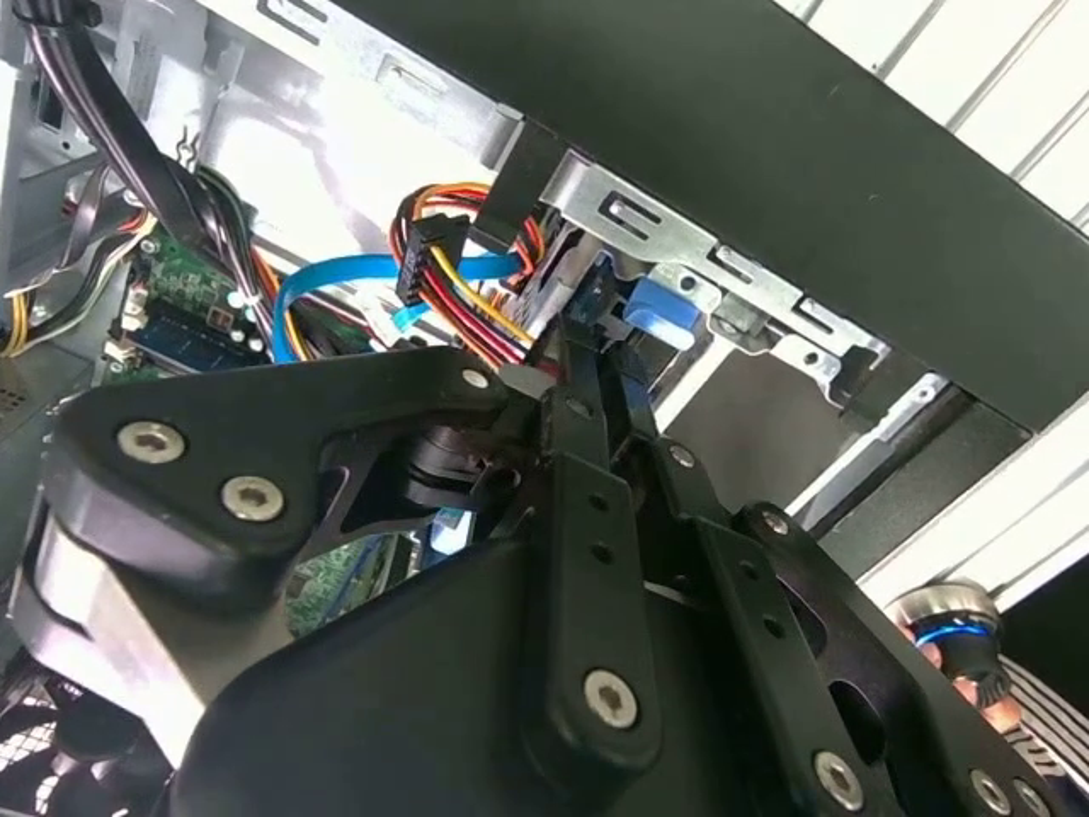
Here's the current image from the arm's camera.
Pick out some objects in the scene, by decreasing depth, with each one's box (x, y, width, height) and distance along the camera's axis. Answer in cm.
1. green circuit board: [286, 538, 109, 99], 41.7 cm
2. green circuit board: [100, 363, 72, 22], 33.6 cm
3. black cooling fan: [0, 657, 170, 160], 32.3 cm
4. black cable bundle: [27, 235, 102, 107], 31.2 cm
5. green circuit board: [148, 230, 90, 102], 30.8 cm
6. blue flat cable: [391, 303, 38, 31], 25.1 cm
7. multicolored power cable: [390, 182, 156, 186], 17.3 cm
8. black cable bundle: [14, 0, 194, 249], 15.0 cm

